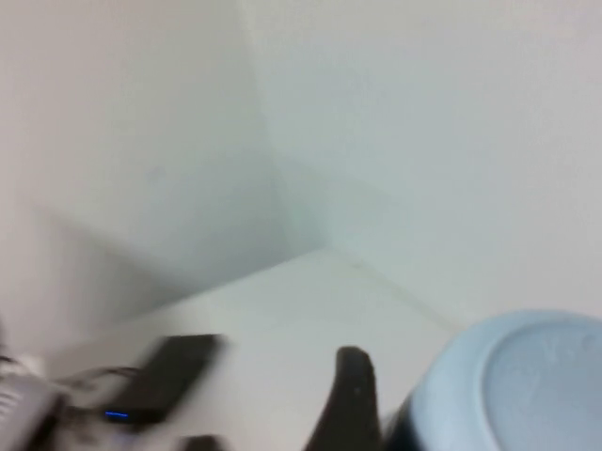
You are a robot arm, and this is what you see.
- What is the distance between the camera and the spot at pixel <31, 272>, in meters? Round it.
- It's 1.13m away.
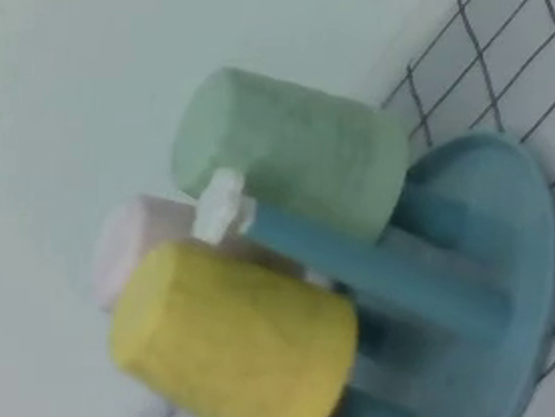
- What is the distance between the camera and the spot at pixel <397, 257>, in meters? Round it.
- It's 0.46m away.
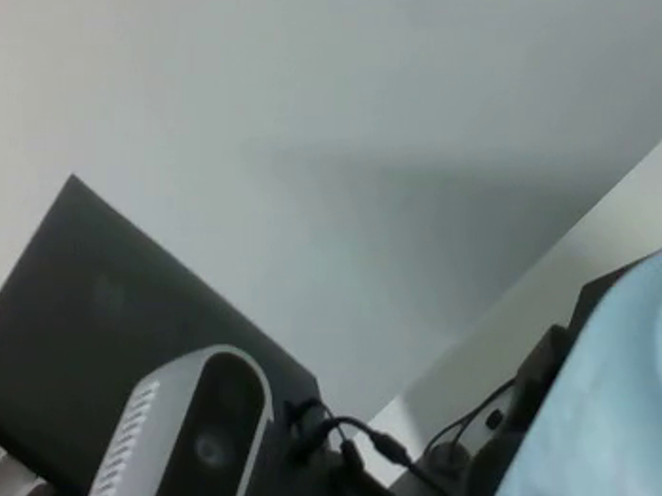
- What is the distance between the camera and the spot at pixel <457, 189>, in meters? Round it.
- It's 1.22m away.
